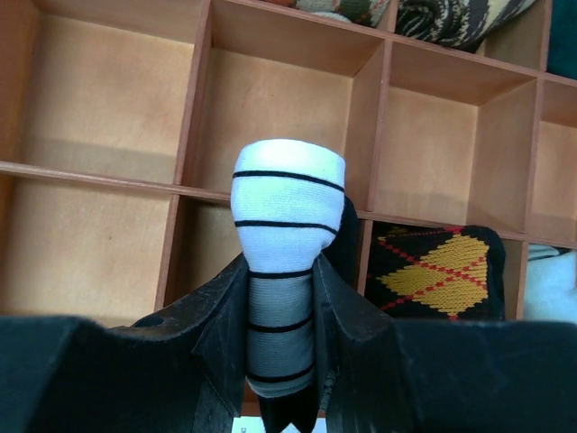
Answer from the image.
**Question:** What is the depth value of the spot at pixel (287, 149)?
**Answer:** The spot at pixel (287, 149) sits about 0.117 meters away.

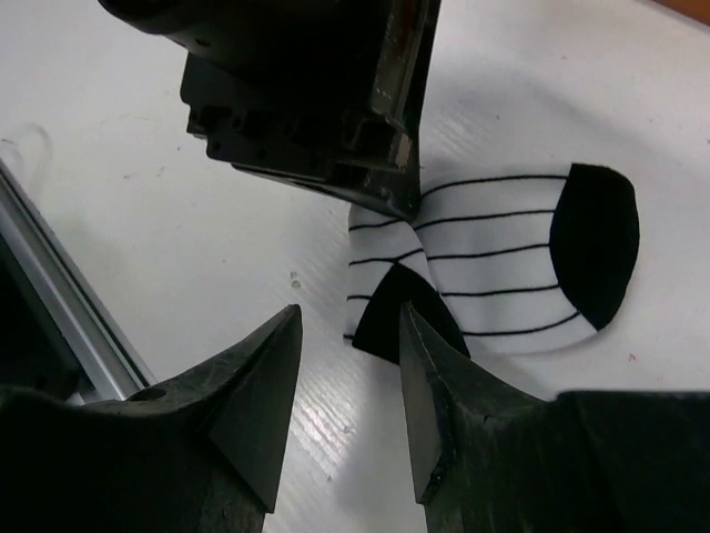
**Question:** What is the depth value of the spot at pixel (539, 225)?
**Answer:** The spot at pixel (539, 225) sits about 0.199 meters away.

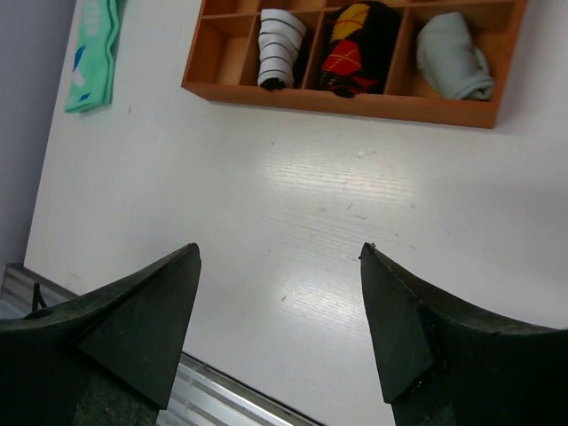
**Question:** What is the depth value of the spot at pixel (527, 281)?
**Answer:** The spot at pixel (527, 281) sits about 0.284 meters away.

